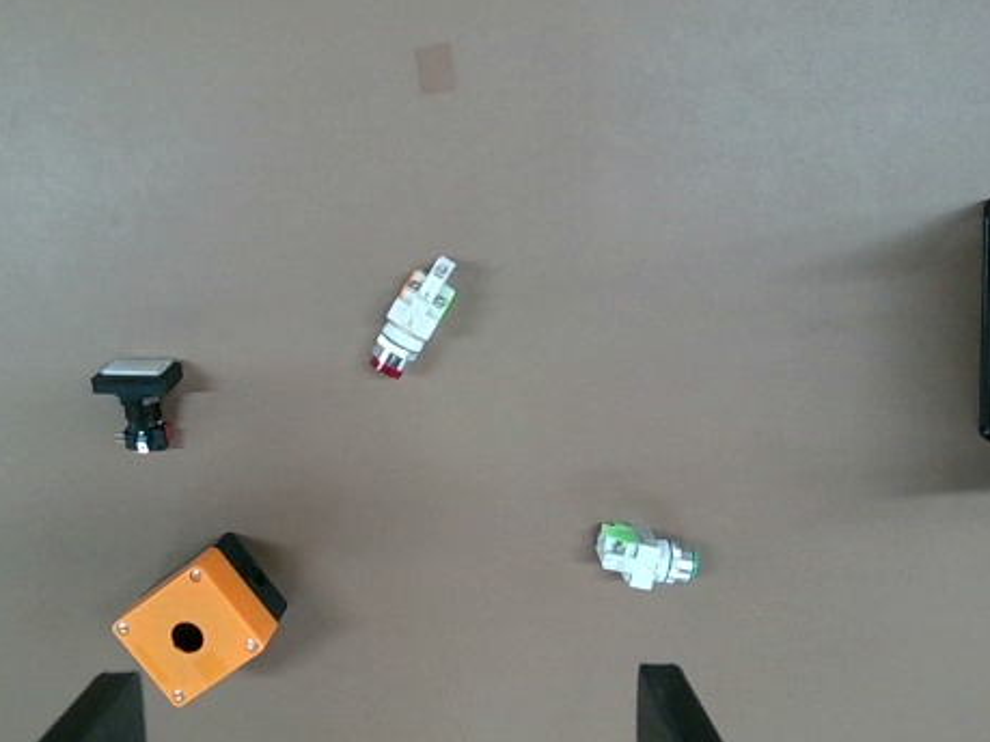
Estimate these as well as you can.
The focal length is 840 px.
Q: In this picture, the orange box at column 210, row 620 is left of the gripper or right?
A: I'm going with left.
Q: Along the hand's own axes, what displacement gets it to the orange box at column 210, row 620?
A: Move the gripper 14.3 cm left, 12.9 cm down and 35.9 cm forward.
